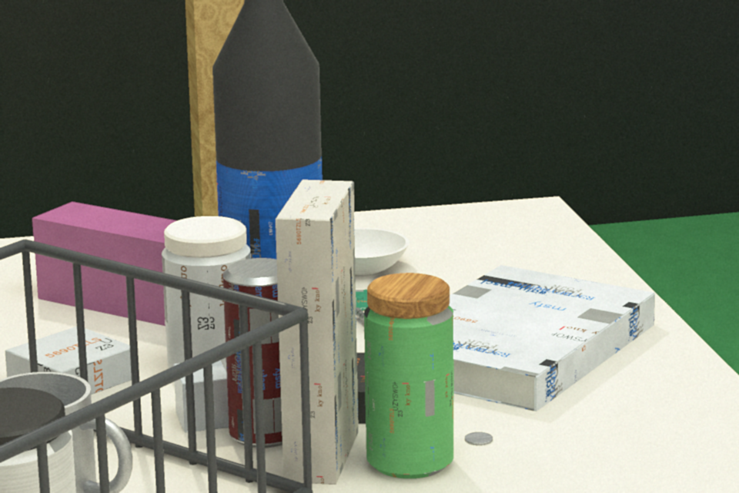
Q1. Please tell me the depth of the book at (539, 333) as seen from the camera.
[A] 1.7 m [B] 1.0 m
A1. [A] 1.7 m

Q2. I need to know: is the spot at pixel (114, 281) nearer the camera than the jar at (409, 375) is?
[A] Yes [B] No
A2. [B] No

Q3. Determine the distance from the box at (331, 325) to the coin at (478, 438).
[A] 0.3 m [B] 0.1 m [C] 0.2 m
A3. [C] 0.2 m

Q4. distance camera the box at (331, 325)
[A] 1.4 m [B] 0.3 m [C] 0.7 m
A4. [A] 1.4 m

Q5. What's the depth of the coin at (478, 438) in this frame?
[A] 0.7 m [B] 1.5 m
A5. [B] 1.5 m

Q6. So how far away from us is the spot at pixel (342, 335) in this picture?
[A] 5.9 m [B] 2.9 m [C] 1.5 m
A6. [C] 1.5 m

Q7. From the spot at pixel (232, 370), how far is the spot at pixel (71, 125)?
[A] 2.7 m [B] 5.1 m
A7. [A] 2.7 m

